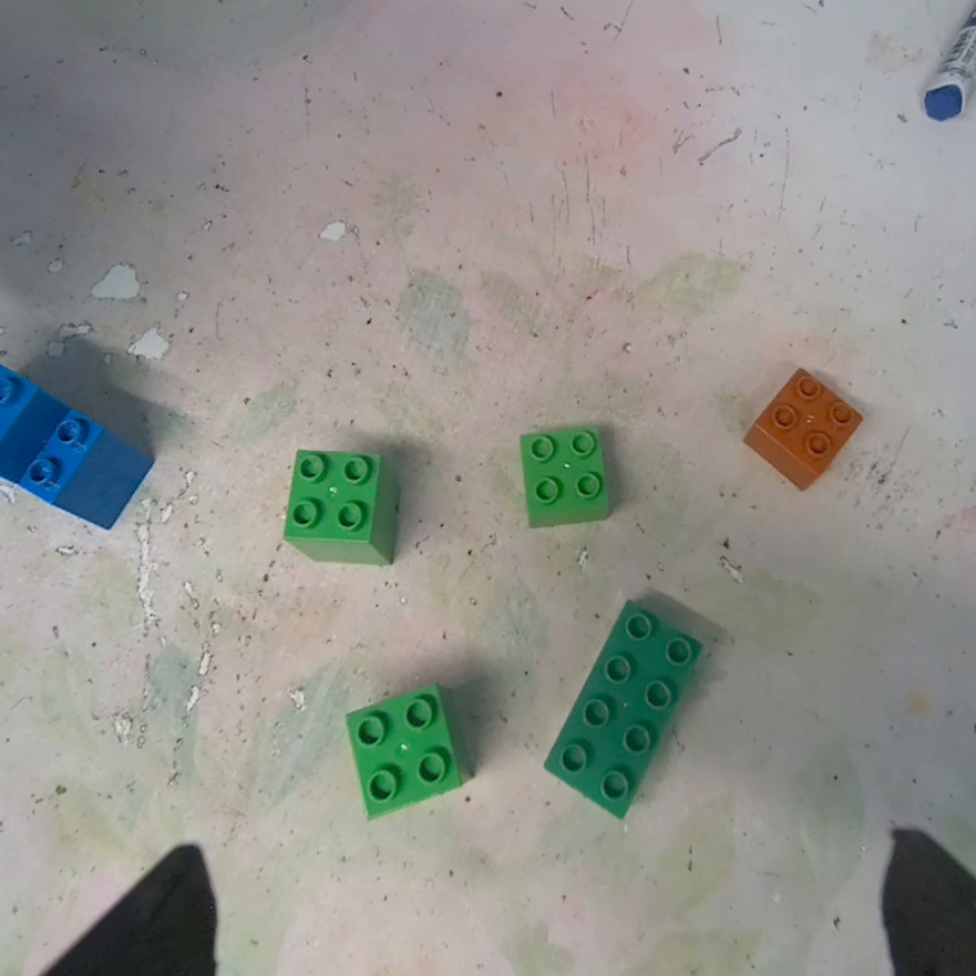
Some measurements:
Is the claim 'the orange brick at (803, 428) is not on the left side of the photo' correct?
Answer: yes
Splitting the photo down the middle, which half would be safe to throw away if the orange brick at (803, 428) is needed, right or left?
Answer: left
